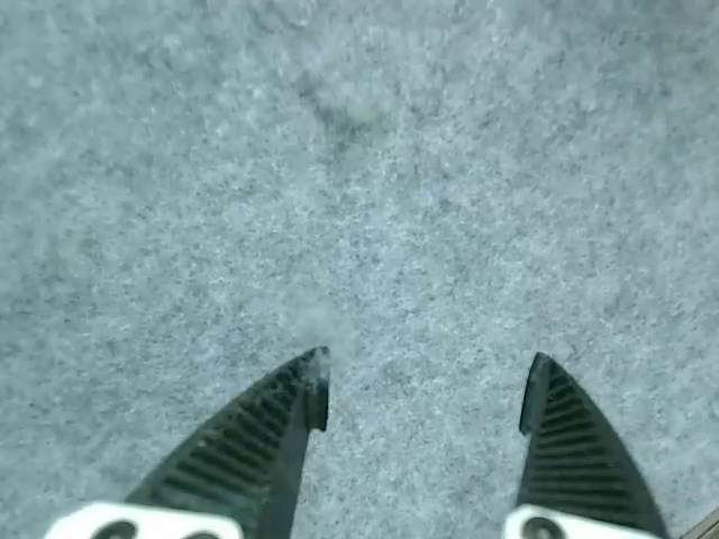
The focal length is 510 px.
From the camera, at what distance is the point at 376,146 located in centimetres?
16.3

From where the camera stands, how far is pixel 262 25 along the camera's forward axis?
153 mm

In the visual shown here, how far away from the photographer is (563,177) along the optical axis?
17.8 cm

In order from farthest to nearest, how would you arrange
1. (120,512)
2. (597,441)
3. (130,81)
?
(130,81) > (597,441) > (120,512)

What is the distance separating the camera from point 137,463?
0.153 m

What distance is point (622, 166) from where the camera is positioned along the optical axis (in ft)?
0.603

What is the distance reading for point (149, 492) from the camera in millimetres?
81

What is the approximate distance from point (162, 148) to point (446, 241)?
0.093m

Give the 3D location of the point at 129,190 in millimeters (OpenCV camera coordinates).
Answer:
(-70, -23, 147)

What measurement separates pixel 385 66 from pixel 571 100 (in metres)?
0.067

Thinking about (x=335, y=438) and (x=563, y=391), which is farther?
(x=335, y=438)

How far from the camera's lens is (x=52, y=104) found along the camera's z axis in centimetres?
14.2

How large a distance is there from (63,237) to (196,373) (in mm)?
54

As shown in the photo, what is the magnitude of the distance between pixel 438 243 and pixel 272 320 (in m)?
0.060

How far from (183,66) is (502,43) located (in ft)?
0.336

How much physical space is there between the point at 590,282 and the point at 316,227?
0.101m

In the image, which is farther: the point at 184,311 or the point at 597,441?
the point at 184,311

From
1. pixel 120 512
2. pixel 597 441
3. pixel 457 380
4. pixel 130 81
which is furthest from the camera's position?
pixel 457 380

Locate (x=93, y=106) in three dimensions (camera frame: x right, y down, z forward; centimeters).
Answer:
(-7.9, -4.7, 14.4)

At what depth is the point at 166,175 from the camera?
0.490 feet

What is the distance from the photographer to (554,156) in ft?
0.581

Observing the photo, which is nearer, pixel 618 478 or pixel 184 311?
pixel 618 478

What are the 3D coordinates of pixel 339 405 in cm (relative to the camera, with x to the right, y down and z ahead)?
(-1.0, 4.4, 16.5)
